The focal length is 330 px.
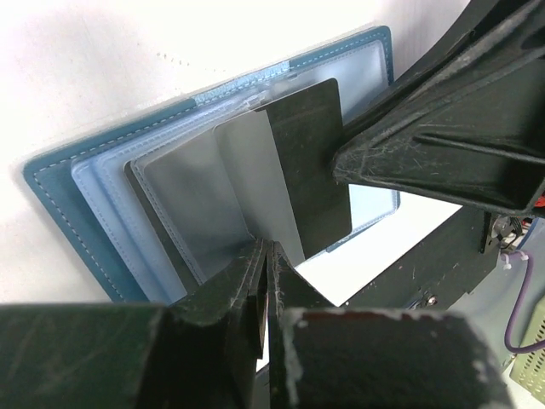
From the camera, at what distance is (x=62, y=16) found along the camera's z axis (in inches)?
3.61

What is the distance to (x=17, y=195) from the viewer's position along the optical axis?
0.10 metres

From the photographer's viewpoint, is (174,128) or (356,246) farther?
(356,246)

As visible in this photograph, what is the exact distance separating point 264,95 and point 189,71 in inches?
1.28

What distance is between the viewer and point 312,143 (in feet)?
0.50

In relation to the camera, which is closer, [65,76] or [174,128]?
[65,76]

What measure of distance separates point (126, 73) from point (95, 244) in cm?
6.0

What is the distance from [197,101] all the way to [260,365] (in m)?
0.10

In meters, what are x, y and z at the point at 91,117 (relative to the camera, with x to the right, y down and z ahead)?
(-0.058, -0.029, 0.105)

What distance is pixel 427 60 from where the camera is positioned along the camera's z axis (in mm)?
141

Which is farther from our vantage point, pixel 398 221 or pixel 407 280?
pixel 407 280

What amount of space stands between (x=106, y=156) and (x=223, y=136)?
1.64 inches

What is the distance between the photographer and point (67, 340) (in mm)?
32

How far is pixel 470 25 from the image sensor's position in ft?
0.44

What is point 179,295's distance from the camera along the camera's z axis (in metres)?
0.15

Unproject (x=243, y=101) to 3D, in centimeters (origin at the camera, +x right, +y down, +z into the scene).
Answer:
(-1.3, -4.2, 13.2)

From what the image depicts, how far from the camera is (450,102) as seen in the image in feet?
0.41

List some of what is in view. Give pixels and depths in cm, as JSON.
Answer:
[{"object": "credit card", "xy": [315, 170], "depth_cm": 15.9}, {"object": "card holder", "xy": [77, 196], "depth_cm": 10.9}]
